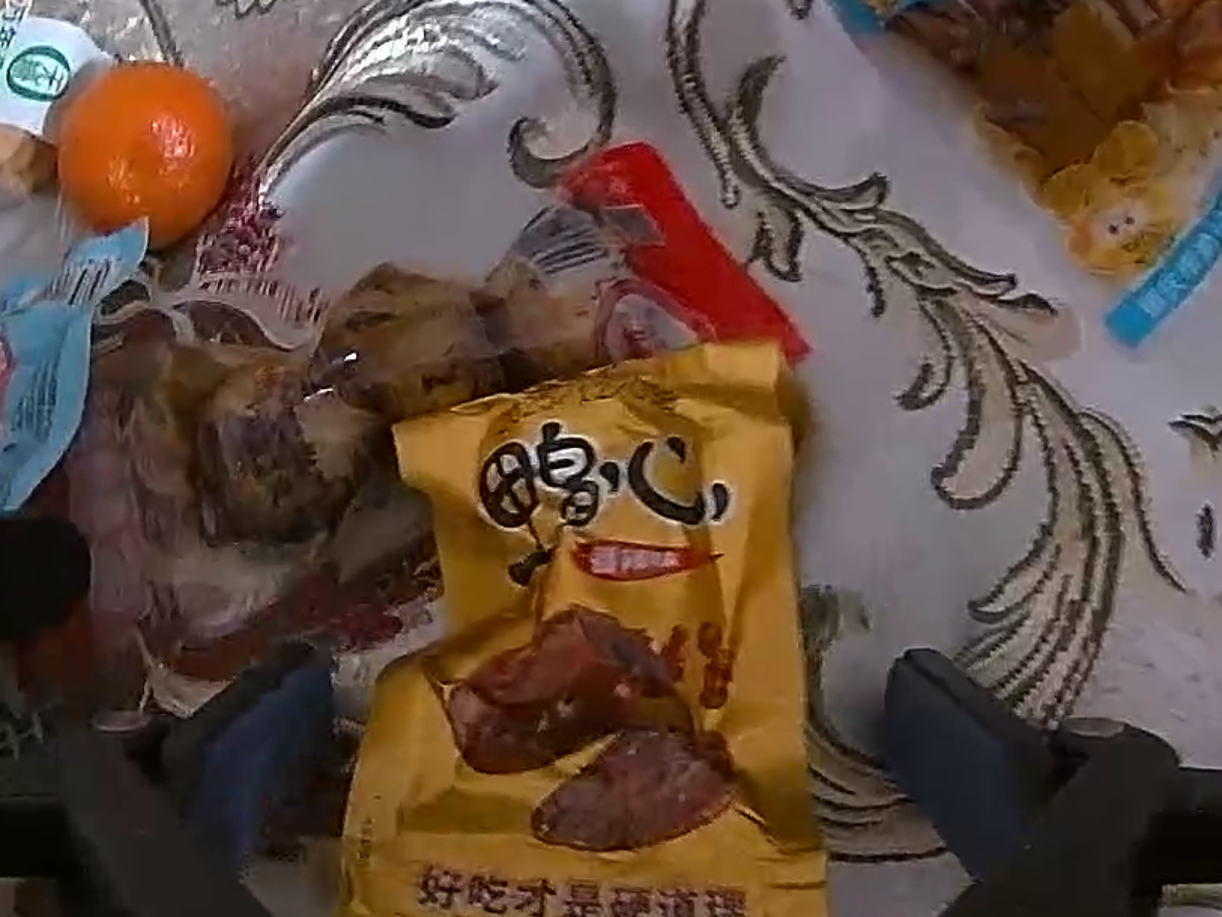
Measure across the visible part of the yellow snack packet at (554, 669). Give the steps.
Physical size ≈ 5.2 cm
Edges: (381, 679), (800, 657)
Apparent size = √((800 − 381)² + (679 − 657)²) = 420 px
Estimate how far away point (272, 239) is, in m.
0.21
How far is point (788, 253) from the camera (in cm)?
19.9
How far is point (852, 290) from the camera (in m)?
0.19
